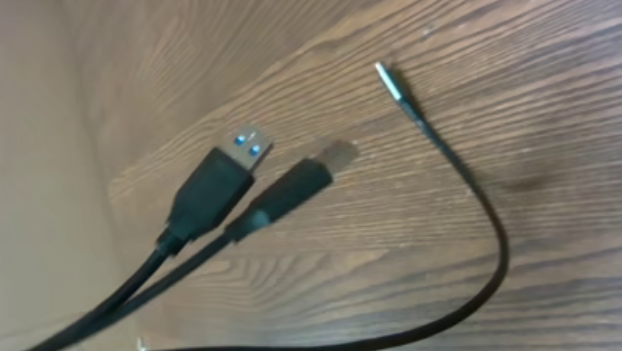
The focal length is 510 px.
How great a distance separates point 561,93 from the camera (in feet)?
0.835

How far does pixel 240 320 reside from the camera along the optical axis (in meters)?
0.563

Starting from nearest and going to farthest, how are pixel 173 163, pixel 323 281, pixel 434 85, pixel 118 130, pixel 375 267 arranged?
pixel 434 85
pixel 375 267
pixel 323 281
pixel 173 163
pixel 118 130

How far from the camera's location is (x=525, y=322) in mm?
285

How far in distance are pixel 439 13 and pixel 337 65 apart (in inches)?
3.60

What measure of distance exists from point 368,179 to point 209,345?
0.403 metres

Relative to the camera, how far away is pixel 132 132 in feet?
2.478

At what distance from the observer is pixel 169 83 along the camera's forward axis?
2.015ft

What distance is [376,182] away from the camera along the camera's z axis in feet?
1.187

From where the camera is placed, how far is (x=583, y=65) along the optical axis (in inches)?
9.67

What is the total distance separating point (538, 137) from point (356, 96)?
134 millimetres

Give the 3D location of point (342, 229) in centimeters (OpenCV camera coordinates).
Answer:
(2.4, 4.3, 39.9)

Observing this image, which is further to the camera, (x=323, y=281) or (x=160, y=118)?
(x=160, y=118)

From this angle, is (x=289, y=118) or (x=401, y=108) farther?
(x=289, y=118)

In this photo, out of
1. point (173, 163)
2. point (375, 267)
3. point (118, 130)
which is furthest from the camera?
point (118, 130)

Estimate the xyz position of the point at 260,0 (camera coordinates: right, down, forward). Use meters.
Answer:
(-0.043, -0.147, 0.438)

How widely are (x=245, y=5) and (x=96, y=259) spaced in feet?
2.043

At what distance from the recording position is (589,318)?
25.7cm

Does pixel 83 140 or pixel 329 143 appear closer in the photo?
pixel 329 143

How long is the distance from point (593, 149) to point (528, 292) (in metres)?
0.083

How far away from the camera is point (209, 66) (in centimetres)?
53.1

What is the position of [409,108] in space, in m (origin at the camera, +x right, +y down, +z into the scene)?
(0.061, -0.041, 0.328)

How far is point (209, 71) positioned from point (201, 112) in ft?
0.163
